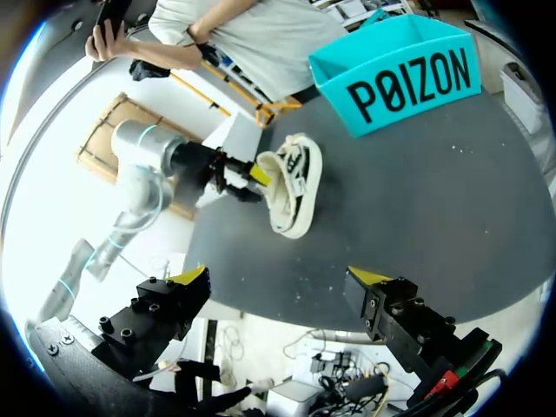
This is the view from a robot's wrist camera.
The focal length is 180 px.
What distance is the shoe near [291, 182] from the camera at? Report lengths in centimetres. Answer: 35.1 centimetres, roughly.
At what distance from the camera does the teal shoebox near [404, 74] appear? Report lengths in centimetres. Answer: 21.1 centimetres.
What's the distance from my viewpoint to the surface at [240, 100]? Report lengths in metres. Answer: Maybe 2.045 metres.
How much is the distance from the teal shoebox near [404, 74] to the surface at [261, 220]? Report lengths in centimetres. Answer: Looks like 48.2 centimetres.
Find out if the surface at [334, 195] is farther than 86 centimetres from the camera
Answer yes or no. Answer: No
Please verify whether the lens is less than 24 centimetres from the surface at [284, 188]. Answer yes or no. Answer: No
